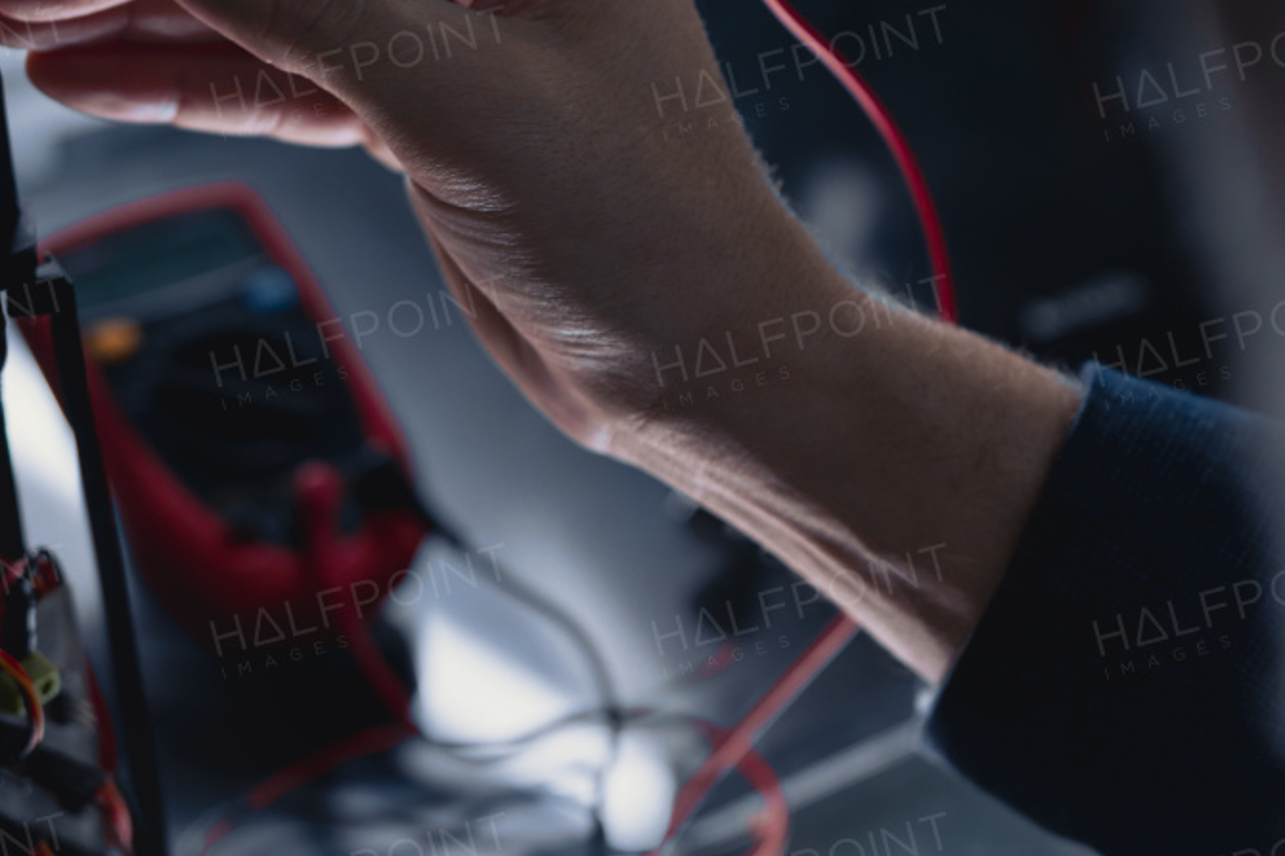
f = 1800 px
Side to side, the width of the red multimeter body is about 2.5 inches.
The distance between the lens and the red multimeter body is 16.2 inches.
